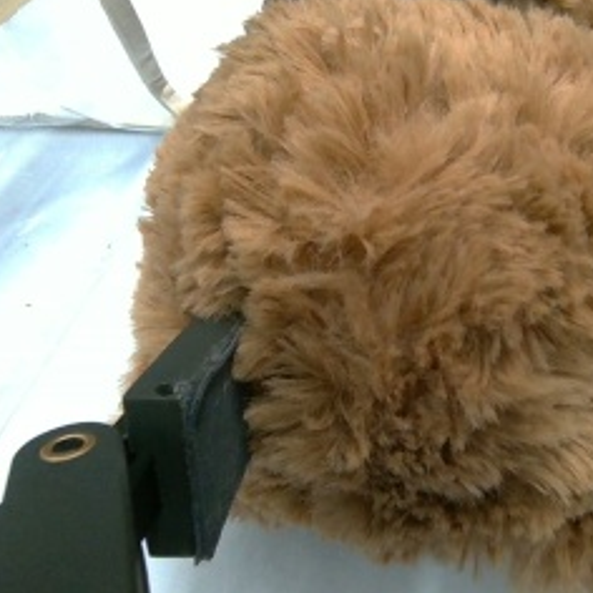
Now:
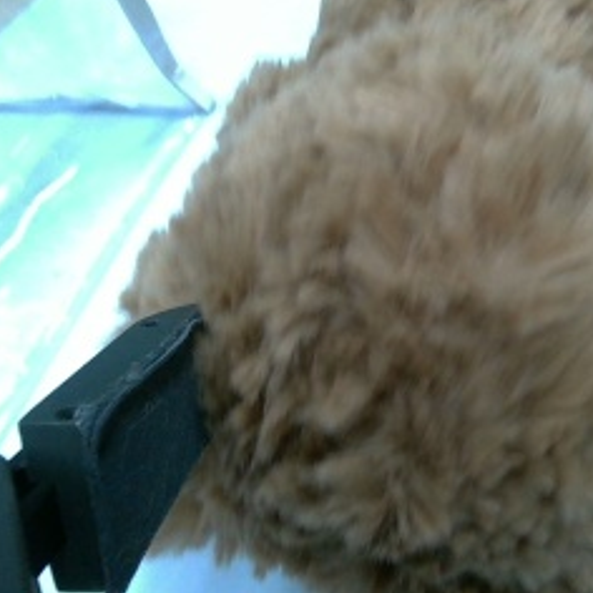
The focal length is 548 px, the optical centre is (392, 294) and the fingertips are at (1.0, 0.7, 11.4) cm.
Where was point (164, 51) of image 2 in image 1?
[153, 68]
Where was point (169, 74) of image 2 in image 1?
[157, 91]
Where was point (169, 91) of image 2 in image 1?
[156, 110]
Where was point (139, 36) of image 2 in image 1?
[127, 52]
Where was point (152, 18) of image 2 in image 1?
[142, 34]
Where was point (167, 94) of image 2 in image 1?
[153, 112]
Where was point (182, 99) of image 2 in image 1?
[169, 118]
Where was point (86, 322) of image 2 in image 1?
[62, 360]
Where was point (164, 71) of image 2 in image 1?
[151, 88]
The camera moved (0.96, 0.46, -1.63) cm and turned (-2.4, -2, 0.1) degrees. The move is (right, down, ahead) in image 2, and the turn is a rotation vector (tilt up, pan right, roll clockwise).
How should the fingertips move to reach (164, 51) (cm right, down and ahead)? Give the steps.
Match in image 1: (153, 68)
Lens distortion: small
Without the rotation = (153, 68) rotated by (2.4, 2, -0.1) degrees = (171, 45)
Disparity in x = 171 - 164 = 7 px, too small to triangulate
Estimated depth ≈ 27.7 cm
Right of the camera = (x - centre x) · depth / focal length = (164 - 392) · 27.7 / 548 = -11.5 cm
Down from the camera = (y - centre y) · depth / focal length = (51 - 294) · 27.7 / 548 = -12.3 cm
From the fingertips = (right, down, depth) - fingertips = (-11.5, -12.3, 27.7) - (1.0, 0.7, 11.4) = (-12.5, -13.0, 16.3) cm
Between the fingers? no
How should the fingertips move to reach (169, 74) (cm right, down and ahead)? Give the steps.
Match in image 1: (157, 91)
Lens distortion: small
Without the rotation = (157, 91) rotated by (2.4, 2, -0.1) degrees = (175, 68)
Disparity in x = 175 - 169 = 6 px, too small to triangulate
Estimated depth ≈ 29.1 cm
Right of the camera = (x - centre x) · depth / focal length = (169 - 392) · 29.1 / 548 = -11.8 cm
Down from the camera = (y - centre y) · depth / focal length = (74 - 294) · 29.1 / 548 = -11.7 cm
From the fingertips = (right, down, depth) - fingertips = (-11.8, -11.7, 29.1) - (1.0, 0.7, 11.4) = (-12.8, -12.4, 17.7) cm
Between the fingers? no
